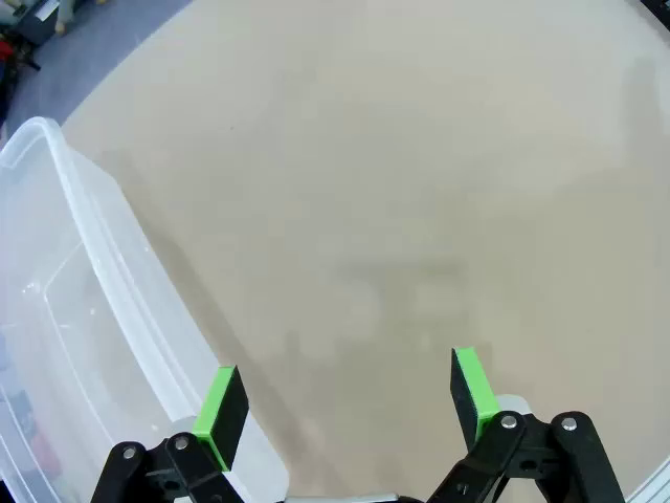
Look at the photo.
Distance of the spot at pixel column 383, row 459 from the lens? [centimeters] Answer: 23.3 centimeters
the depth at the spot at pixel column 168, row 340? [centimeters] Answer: 19.5 centimeters
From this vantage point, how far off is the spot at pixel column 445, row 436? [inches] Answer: 9.0 inches
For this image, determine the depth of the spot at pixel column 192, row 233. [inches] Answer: 10.8 inches
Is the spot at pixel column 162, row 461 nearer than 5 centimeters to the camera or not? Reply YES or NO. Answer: NO
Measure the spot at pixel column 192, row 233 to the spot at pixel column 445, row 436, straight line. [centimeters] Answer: 23.4 centimeters
